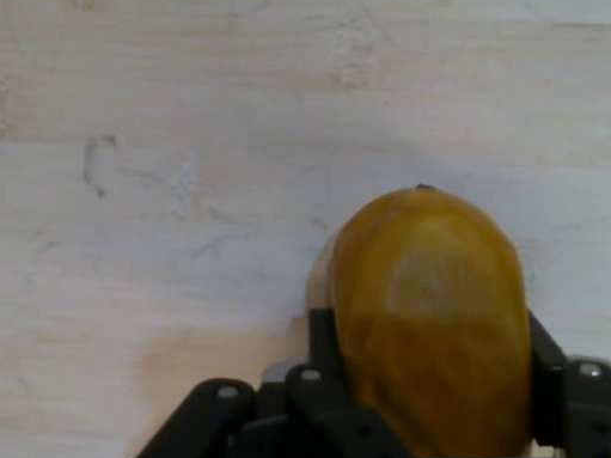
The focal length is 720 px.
- So how far away from us is the point at (141, 173) in this picture?
- 0.257 meters
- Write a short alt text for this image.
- A yellow-brown rounded object sits between black gripper fingers above a pale, worn surface.
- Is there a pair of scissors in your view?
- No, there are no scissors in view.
- how far between the point at (141, 173) and the spot at pixel (478, 168)
- 0.118 meters
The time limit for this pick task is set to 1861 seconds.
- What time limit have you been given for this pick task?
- The time limit is 1861 seconds.
- distance from camera to the spot at pixel (581, 197)?
- 0.246 meters
- Can you tell if the spot at pixel (478, 168) is more than 0.6 meters away from the camera?
- no
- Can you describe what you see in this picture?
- I see a smooth, yellow-brown, fruit-like object between my black gripper fingers, with a whitish, scuffed, wood-like surface behind it.
